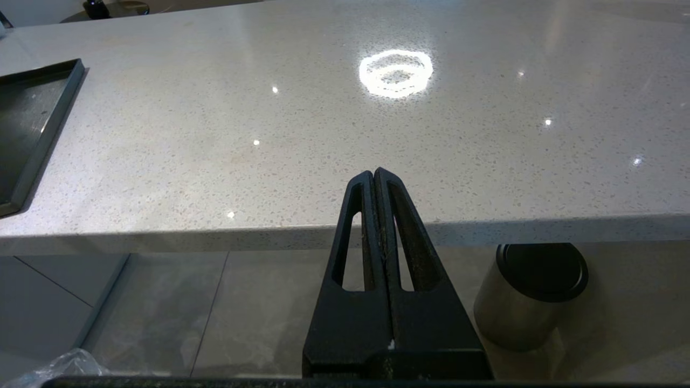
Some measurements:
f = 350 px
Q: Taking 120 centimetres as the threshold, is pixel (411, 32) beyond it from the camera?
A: no
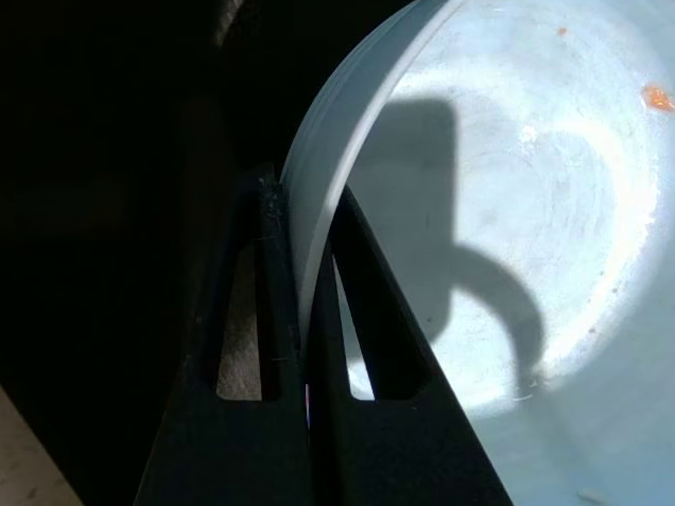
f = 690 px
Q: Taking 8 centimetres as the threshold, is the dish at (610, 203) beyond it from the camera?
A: yes
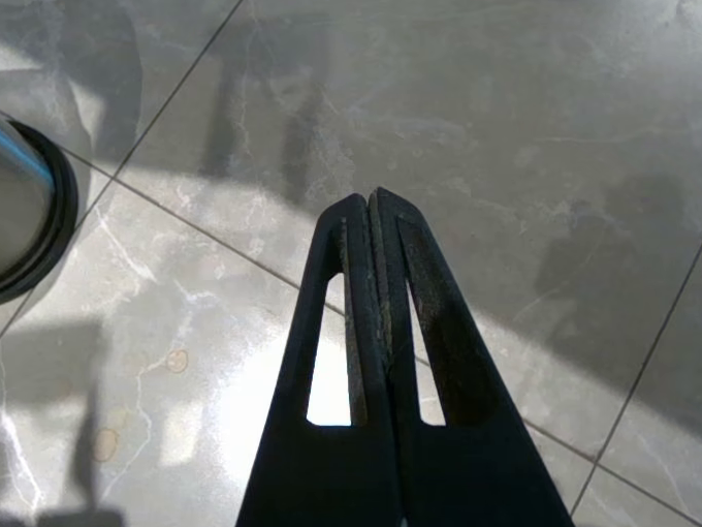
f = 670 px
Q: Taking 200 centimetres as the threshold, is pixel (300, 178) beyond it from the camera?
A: no
